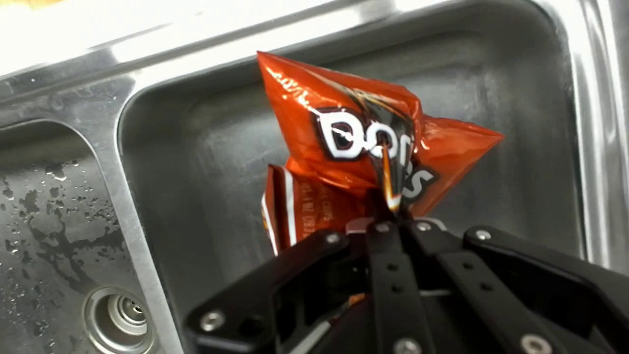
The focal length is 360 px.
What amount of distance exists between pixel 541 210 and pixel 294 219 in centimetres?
27.8

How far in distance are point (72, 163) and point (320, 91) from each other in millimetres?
428

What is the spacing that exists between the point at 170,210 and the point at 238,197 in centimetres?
9.0

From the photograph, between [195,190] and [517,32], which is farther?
[195,190]

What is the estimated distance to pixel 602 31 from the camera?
0.749 ft

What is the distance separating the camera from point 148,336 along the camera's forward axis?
0.526m

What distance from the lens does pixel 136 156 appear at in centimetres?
31.1

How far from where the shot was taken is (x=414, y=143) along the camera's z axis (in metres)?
0.154

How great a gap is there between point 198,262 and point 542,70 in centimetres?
35.7

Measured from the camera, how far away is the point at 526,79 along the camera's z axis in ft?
0.996

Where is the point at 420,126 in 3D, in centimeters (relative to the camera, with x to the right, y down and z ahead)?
(4.5, -2.2, 15.7)

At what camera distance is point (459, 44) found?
33.1 cm

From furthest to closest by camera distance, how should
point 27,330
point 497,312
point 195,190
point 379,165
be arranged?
1. point 27,330
2. point 195,190
3. point 379,165
4. point 497,312

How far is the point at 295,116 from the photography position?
0.494 feet

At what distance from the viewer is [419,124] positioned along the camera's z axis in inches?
6.15

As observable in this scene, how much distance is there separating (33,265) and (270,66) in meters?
0.541

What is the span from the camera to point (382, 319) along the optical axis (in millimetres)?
77

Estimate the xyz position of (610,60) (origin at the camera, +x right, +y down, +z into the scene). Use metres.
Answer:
(0.187, -0.074, 0.230)

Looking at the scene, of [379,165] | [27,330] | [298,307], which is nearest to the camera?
[298,307]

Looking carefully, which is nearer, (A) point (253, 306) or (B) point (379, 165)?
(A) point (253, 306)

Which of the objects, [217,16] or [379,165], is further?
[217,16]

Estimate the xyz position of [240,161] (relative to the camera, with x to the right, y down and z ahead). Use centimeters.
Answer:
(-8.8, -1.8, 41.2)

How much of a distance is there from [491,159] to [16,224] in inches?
23.73
